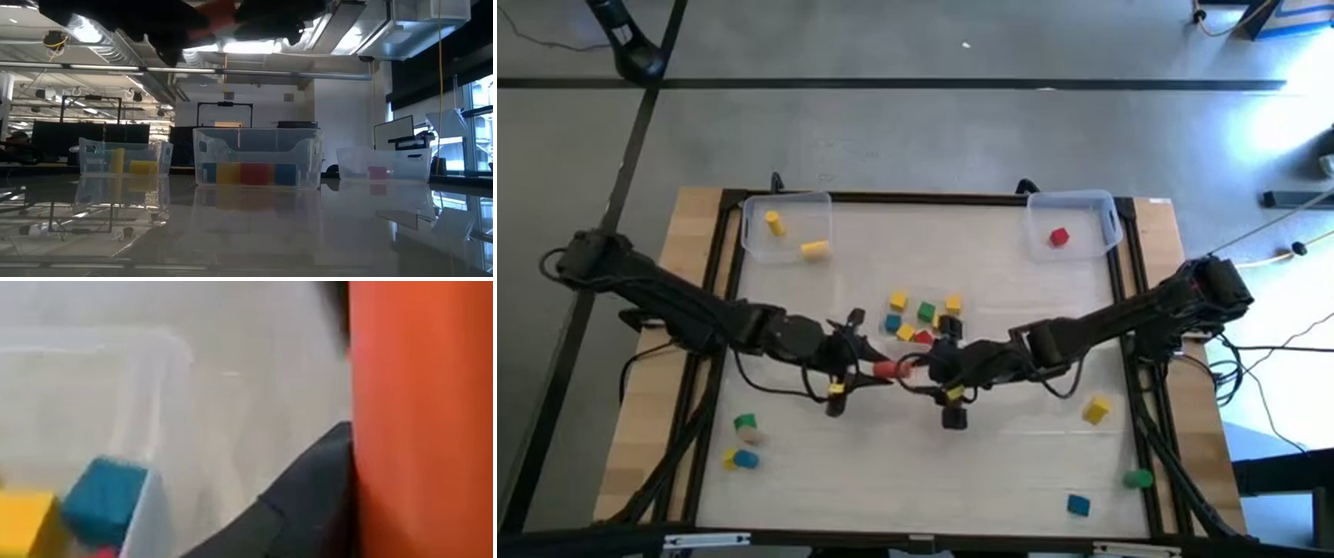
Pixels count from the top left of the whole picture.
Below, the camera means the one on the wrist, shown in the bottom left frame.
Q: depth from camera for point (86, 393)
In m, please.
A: I'd say 0.316 m.
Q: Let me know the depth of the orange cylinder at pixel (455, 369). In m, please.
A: Around 0.077 m.
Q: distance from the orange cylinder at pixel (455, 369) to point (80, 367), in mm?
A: approx 247 mm
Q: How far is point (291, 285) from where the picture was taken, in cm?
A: I'd say 43.4 cm.
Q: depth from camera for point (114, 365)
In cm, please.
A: The depth is 29.9 cm.
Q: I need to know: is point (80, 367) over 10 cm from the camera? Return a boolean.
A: True
